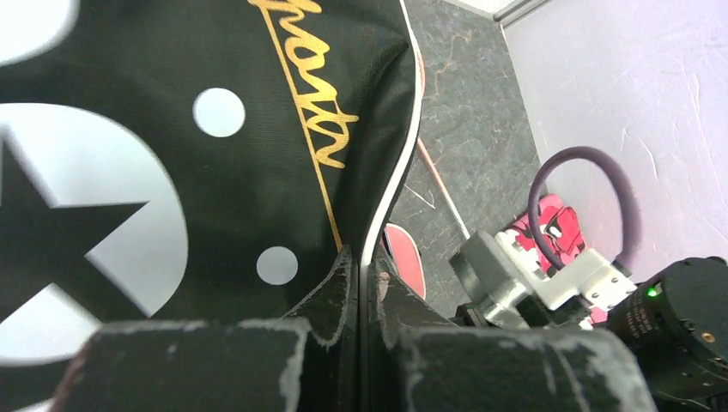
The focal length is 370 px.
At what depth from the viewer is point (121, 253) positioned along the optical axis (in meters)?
0.16

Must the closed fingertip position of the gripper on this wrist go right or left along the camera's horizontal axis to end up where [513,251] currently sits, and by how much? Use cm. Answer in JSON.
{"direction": "right", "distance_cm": 7.1}

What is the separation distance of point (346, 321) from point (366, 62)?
12.3 cm

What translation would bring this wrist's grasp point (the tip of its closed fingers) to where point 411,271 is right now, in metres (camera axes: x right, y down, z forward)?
(0.046, 0.049, 0.243)

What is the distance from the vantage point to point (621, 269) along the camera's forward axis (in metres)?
0.14

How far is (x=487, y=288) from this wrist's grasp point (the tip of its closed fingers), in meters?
0.06

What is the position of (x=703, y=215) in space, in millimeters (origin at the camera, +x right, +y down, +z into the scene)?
(526, 12, 579)

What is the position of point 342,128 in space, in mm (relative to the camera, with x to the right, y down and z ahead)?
(-12, -35, 167)

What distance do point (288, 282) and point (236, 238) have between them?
0.03 metres

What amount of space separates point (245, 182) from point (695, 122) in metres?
0.70

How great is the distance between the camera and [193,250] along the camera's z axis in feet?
0.54

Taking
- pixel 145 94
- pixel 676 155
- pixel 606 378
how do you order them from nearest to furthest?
pixel 606 378, pixel 145 94, pixel 676 155

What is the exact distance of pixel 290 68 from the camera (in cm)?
16.8

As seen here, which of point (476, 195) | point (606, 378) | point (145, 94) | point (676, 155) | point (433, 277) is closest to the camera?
point (606, 378)

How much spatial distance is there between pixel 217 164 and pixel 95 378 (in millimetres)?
147

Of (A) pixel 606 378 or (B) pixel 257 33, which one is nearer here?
(A) pixel 606 378

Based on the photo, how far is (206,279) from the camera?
0.547 feet

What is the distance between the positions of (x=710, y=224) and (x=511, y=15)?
0.51 m

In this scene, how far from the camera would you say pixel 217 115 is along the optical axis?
0.17 metres

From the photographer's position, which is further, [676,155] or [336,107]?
[676,155]

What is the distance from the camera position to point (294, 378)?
0.104 ft

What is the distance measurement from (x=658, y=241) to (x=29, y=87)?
2.619ft

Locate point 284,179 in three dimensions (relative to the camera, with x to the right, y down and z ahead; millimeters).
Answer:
(-39, -12, 168)

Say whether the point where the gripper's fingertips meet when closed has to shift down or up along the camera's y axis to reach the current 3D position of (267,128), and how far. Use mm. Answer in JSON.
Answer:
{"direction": "up", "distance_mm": 54}

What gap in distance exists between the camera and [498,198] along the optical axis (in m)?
0.59

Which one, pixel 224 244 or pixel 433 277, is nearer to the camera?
pixel 224 244

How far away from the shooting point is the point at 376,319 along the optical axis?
0.261ft
